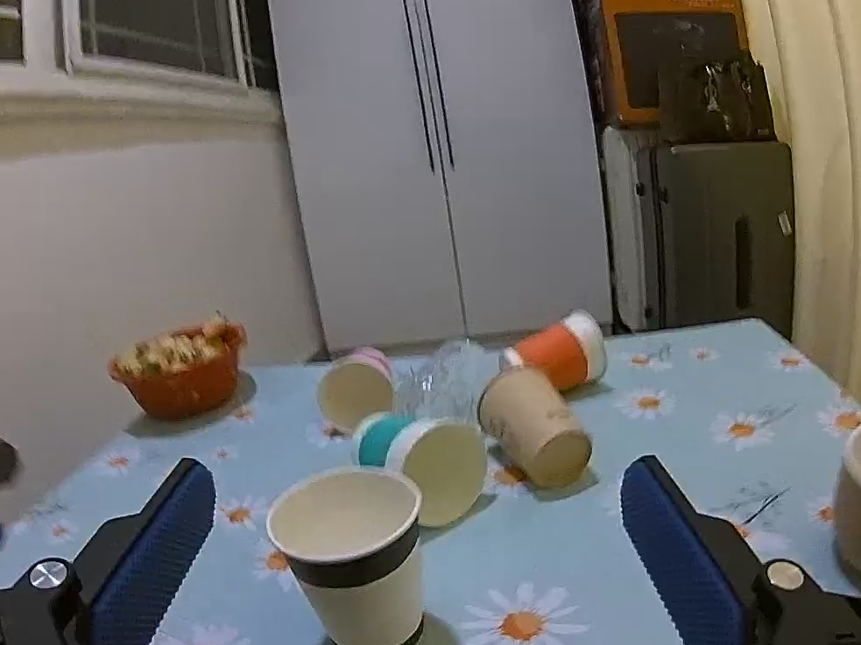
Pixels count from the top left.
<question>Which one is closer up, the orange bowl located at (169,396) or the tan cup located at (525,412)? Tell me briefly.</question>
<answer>It looks like the tan cup is nearer.</answer>
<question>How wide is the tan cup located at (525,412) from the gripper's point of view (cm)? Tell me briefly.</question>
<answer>Around 5.7 cm across.</answer>
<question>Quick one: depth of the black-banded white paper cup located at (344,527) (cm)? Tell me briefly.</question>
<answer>Close to 24.5 cm.</answer>
